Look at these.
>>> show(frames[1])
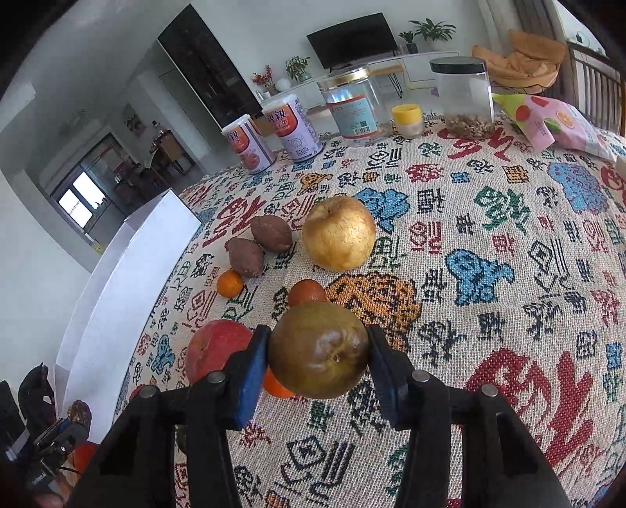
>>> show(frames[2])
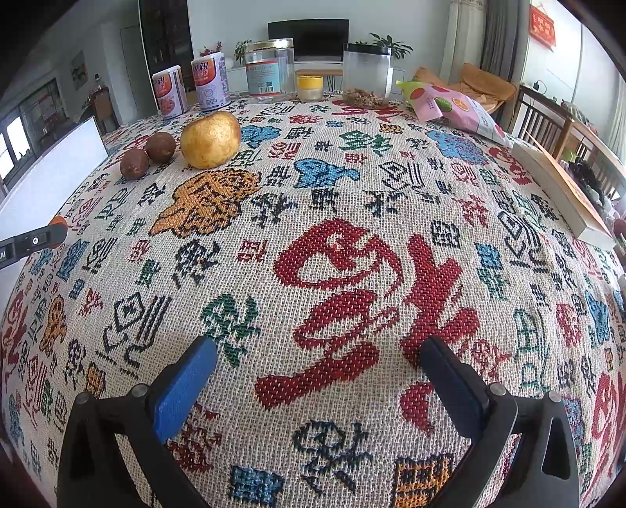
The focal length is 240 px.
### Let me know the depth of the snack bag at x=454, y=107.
about 26.1 cm

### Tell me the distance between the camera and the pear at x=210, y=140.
about 18.0 cm

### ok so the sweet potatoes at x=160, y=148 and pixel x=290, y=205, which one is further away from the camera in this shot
the sweet potatoes at x=160, y=148

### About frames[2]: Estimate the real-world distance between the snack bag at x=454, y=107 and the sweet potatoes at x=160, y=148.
about 40.7 cm

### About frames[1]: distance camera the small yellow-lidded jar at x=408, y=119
about 27.9 cm

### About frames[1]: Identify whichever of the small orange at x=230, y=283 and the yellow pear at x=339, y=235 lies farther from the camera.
the small orange

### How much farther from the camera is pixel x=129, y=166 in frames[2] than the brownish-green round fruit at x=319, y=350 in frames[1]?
9.9 cm

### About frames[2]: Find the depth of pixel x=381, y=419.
about 8.8 cm

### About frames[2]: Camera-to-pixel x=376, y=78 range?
about 28.4 cm

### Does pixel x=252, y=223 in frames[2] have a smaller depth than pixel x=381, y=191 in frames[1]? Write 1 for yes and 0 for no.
1

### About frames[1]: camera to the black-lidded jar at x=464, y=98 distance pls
about 21.7 cm

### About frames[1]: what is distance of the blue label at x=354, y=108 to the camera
about 28.9 cm

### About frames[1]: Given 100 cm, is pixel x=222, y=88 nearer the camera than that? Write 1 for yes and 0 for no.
0

